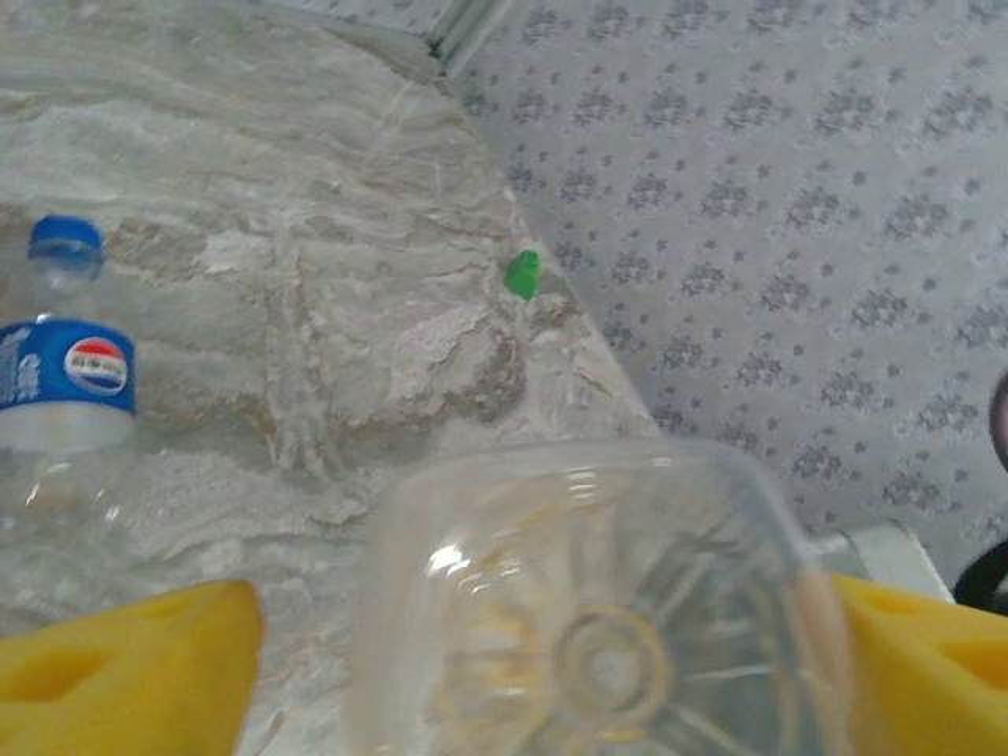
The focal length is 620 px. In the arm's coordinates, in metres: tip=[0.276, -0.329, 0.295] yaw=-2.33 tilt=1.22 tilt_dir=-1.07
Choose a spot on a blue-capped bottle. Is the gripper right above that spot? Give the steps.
Blue-capped bottle: at (68, 366)
Spot straight below the gripper: below the picture
Offset right in the picture: about -0.081 m
Offset up in the picture: about 0.137 m
Picture right, in the arm's axes = (cos(yaw), sin(yaw)) = (cos(-2.33), sin(-2.33)) = (-0.688, -0.725)
Picture up, in the arm's axes = (-sin(yaw), cos(yaw)) = (0.725, -0.688)
Move = offset right * picture right + offset up * picture up = -0.081 * (-0.688, -0.725) + 0.137 * (0.725, -0.688) = (0.155, -0.036) m
Goal = tip + move = (0.276, -0.329) + (0.155, -0.036) = (0.431, -0.365) m
Length of the move = sqrt(0.155^2 + (-0.036)^2) = 0.159 m
Lined up (within 0.02 m)? 0.159 >= 0.02, so no
